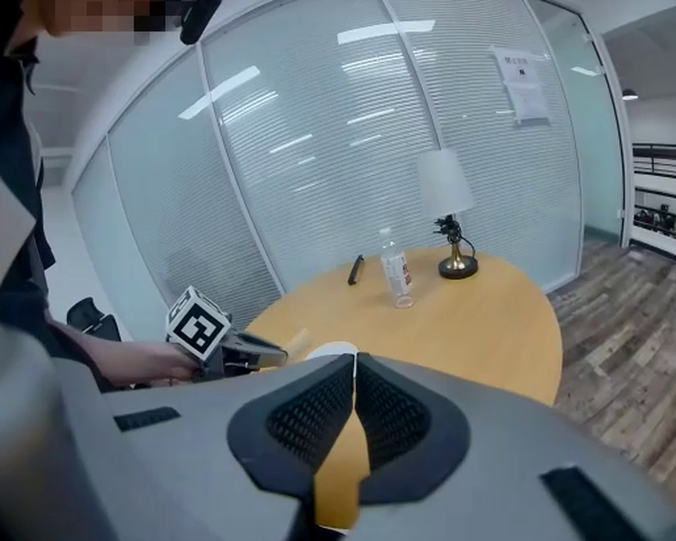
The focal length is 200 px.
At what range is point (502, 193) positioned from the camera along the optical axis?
2.906 feet

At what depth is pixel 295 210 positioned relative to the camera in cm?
106.2

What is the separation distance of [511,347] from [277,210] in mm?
1141

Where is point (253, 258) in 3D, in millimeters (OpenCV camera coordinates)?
(-515, -72, 1184)

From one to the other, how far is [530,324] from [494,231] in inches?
36.50

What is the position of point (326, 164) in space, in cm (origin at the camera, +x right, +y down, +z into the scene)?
(-7.1, -55.1, 96.0)

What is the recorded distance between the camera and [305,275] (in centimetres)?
118.7

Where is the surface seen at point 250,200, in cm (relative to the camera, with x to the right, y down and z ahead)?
(-51.2, -39.6, 106.9)

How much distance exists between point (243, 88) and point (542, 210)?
200.9 centimetres

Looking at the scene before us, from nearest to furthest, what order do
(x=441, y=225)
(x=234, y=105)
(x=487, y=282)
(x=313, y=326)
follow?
1. (x=487, y=282)
2. (x=441, y=225)
3. (x=313, y=326)
4. (x=234, y=105)

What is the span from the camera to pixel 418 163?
19.26 inches

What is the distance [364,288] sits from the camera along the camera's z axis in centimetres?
76.0

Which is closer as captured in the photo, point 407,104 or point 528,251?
point 407,104

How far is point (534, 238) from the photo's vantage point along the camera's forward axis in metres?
0.943

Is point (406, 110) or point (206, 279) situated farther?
point (206, 279)

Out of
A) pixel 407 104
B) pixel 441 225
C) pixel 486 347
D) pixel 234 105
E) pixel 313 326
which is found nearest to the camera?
pixel 486 347

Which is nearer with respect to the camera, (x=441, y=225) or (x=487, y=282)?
(x=487, y=282)

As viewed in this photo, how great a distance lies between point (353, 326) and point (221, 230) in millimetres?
1039

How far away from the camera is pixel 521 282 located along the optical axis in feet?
1.347

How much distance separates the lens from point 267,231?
1123 millimetres

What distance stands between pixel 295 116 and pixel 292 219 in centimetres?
56.6

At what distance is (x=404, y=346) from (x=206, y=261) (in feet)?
4.352

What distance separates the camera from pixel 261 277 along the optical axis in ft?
4.030
